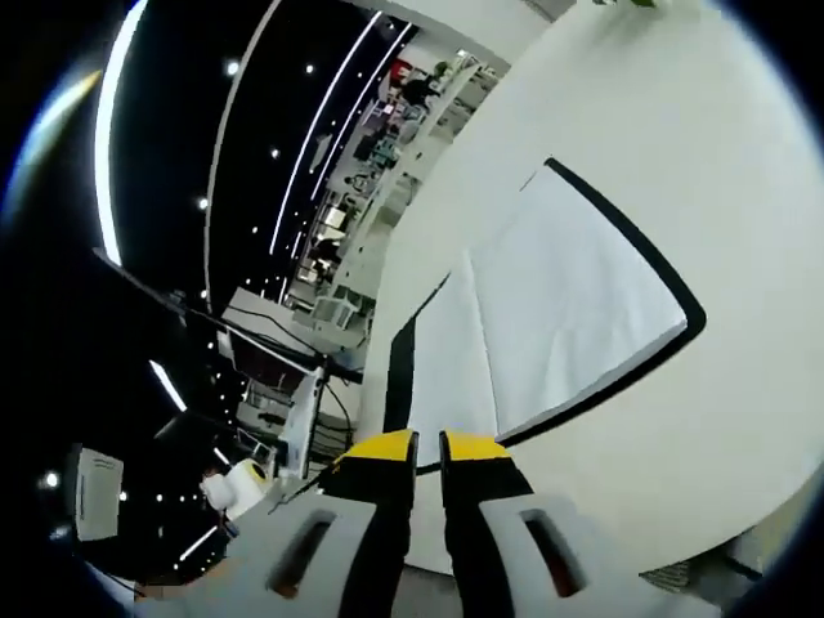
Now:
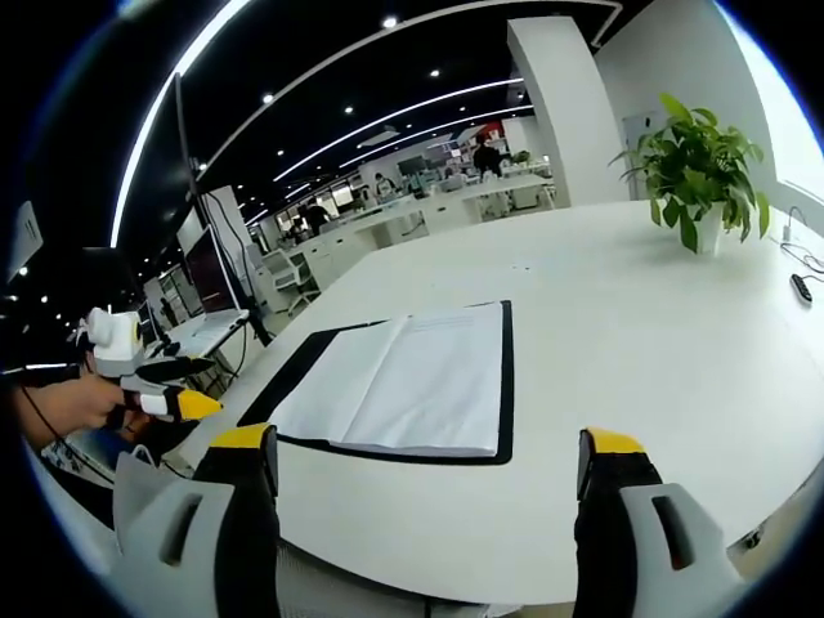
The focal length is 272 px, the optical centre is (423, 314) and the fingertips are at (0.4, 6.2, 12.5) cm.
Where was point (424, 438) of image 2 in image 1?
[596, 364]
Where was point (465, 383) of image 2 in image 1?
[592, 266]
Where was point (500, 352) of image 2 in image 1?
[591, 206]
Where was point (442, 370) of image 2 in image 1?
[550, 270]
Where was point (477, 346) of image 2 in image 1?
[566, 219]
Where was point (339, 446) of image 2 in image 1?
[501, 439]
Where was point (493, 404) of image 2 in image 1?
[643, 266]
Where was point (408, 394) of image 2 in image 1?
[537, 328]
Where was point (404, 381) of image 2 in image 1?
[520, 313]
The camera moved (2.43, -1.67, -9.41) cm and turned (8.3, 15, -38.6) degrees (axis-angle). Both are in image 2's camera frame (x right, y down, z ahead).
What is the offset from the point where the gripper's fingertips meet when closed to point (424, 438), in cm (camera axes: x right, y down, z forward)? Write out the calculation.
In image 1: (596, 364)
Lens distortion: too large to triangulate
Estimated depth ~ 27.0 cm
Right of the camera ~ 0.2 cm
Down from the camera ~ 13.2 cm
From the fingertips = (right, down, depth) - fingertips = (0.2, 13.2, 27.0) - (0.4, 6.2, 12.5) = (-0.2, 7.0, 14.5) cm
Would closing now pinch that exact spot? no
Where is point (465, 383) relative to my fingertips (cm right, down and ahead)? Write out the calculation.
In image 1: (592, 266)
Lens distortion: too large to triangulate
Estimated depth ~ 32.5 cm
Right of the camera ~ 5.2 cm
Down from the camera ~ 8.4 cm
From the fingertips = (right, down, depth) - fingertips = (5.2, 8.4, 32.5) - (0.4, 6.2, 12.5) = (4.8, 2.2, 20.0) cm
Would closing now pinch that exact spot? no
